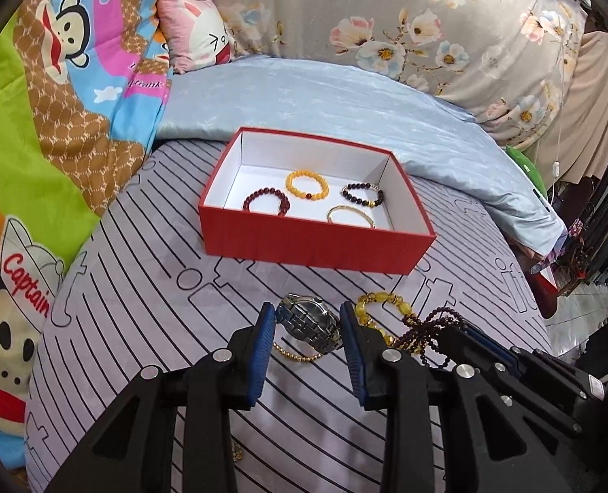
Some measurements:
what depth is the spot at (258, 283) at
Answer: 9.1 in.
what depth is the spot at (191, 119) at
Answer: 14.6 in.
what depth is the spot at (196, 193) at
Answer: 11.7 in.
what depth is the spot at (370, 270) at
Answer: 10.2 in.
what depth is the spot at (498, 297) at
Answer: 10.5 in.
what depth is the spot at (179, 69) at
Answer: 23.5 in.
